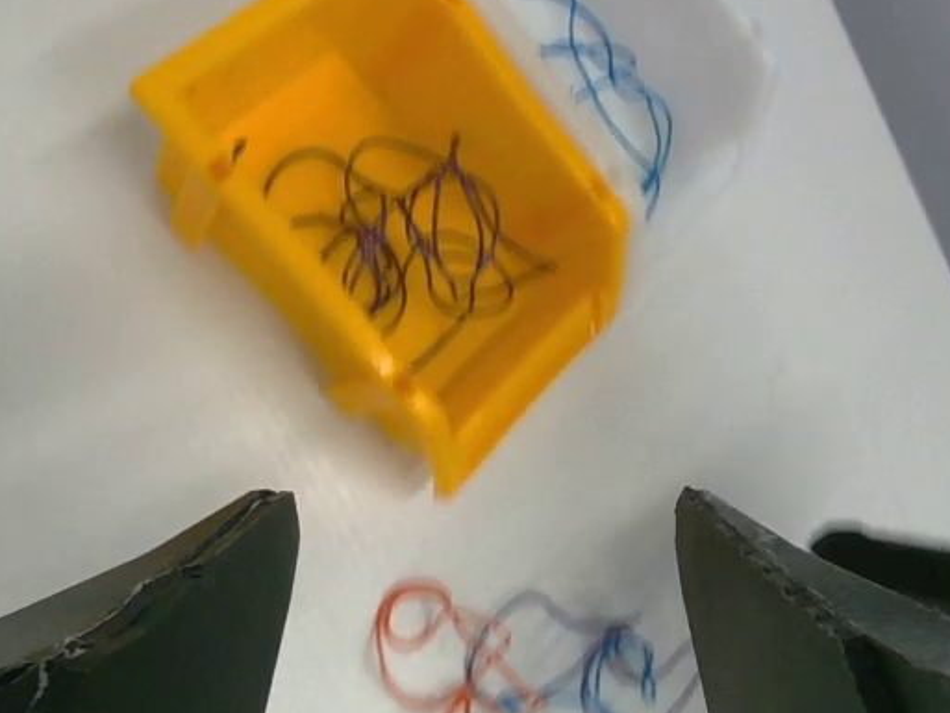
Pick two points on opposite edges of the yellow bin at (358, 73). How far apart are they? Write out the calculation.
Physical size ≈ 17.4 cm
Edge pixels: (243, 11), (534, 397)
Size in pixels = √((534 − 243)² + (397 − 11)²) = 483 px
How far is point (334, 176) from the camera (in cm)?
33.3
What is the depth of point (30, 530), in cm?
28.0
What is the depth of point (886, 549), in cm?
33.4
